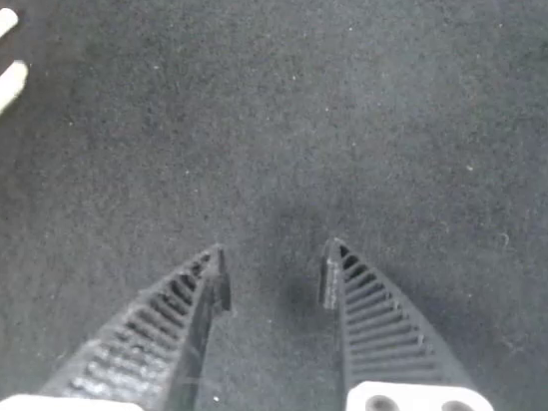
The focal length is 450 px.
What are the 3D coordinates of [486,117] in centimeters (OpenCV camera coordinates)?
(6.8, -2.8, 14.6)

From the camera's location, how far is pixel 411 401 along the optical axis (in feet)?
0.262

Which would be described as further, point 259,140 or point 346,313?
point 259,140

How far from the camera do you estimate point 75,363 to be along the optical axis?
0.270 ft

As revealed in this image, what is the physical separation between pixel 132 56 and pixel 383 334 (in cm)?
12.1

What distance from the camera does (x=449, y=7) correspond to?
0.151m

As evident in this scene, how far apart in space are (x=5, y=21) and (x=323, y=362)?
0.519 feet

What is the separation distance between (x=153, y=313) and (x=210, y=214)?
0.056m

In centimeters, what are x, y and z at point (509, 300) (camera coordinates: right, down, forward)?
(7.1, 2.9, 14.0)

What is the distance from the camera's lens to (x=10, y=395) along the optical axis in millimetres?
143

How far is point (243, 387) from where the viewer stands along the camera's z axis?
0.463 feet

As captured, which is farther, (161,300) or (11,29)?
(11,29)

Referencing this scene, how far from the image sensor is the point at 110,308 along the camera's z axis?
0.145m

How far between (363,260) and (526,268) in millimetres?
57

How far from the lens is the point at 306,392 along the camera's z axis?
0.140m

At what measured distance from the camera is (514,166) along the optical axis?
0.144 m

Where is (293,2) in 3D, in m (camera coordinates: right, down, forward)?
(0.007, -0.069, 0.154)

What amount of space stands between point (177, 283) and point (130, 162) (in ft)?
0.200

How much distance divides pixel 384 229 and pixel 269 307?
0.145 ft

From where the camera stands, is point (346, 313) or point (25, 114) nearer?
point (346, 313)

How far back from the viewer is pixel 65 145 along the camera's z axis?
0.500 feet
